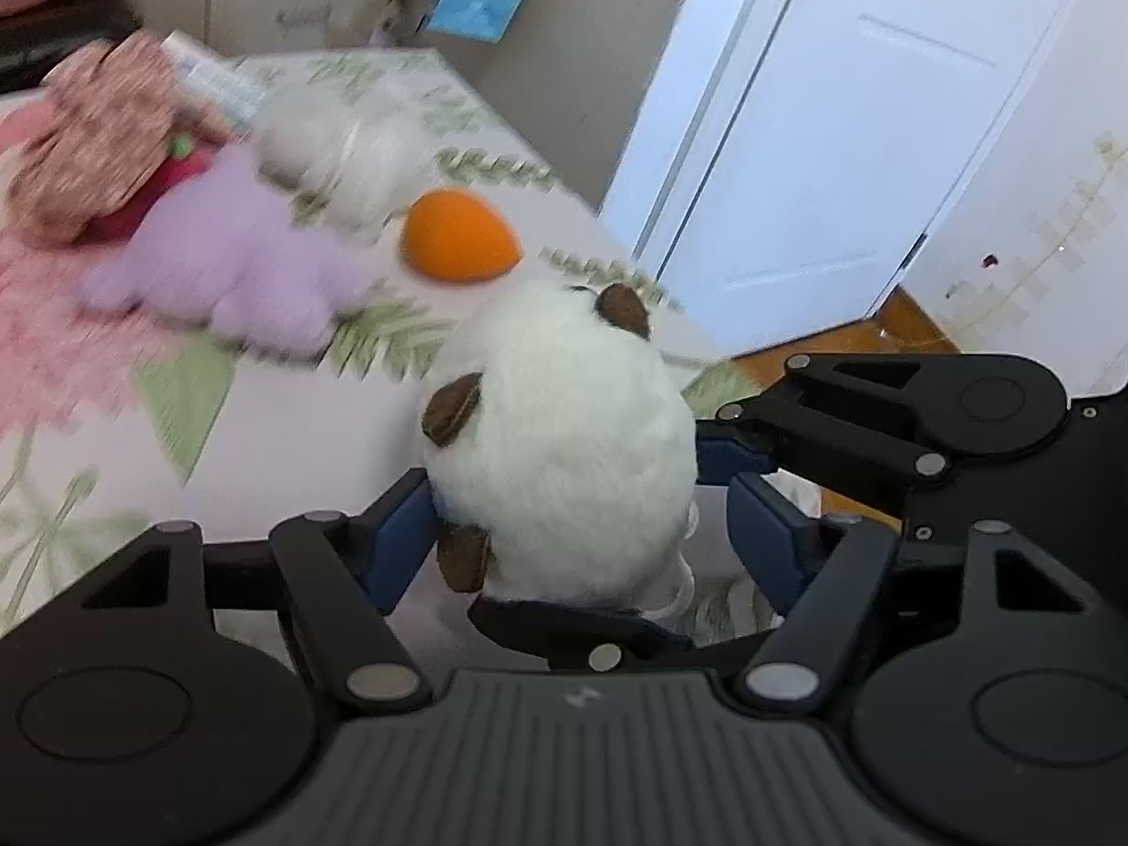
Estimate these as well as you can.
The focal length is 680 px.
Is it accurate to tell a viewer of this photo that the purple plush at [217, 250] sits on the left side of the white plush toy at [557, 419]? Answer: yes
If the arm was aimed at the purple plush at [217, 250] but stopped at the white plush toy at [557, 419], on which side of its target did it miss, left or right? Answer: right
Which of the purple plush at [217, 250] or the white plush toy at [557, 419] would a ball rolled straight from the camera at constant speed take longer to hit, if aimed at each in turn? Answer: the purple plush
